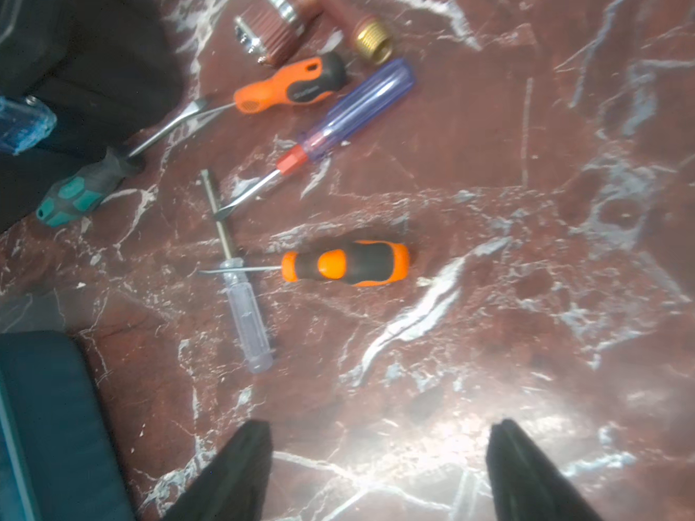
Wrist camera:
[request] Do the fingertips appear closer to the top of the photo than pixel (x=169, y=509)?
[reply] yes
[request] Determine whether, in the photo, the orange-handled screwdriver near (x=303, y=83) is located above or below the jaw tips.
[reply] above
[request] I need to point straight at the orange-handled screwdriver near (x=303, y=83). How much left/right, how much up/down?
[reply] left 49 millimetres, up 69 millimetres
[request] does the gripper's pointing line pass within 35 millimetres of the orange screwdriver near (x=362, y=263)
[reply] yes
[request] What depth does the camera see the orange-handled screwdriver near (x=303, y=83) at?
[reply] 225 millimetres
